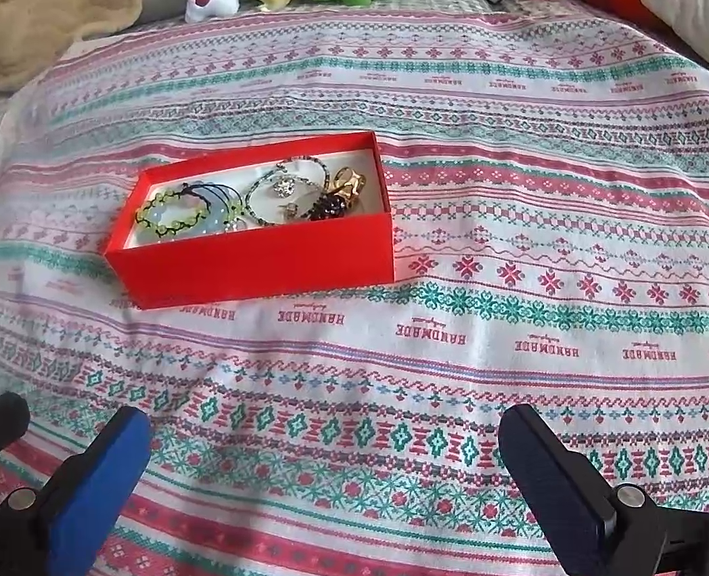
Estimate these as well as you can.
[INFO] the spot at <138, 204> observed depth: 26.9 centimetres
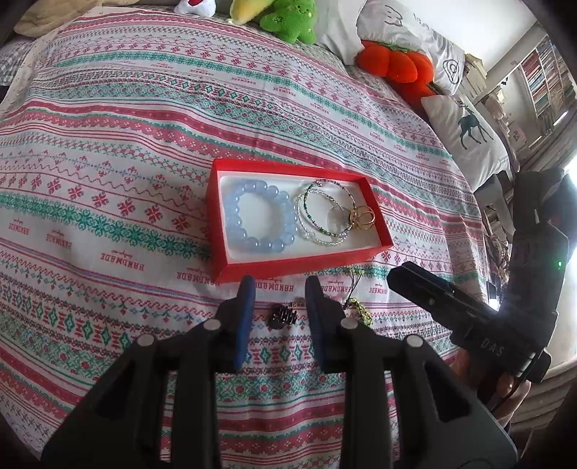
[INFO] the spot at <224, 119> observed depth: 25.0 centimetres
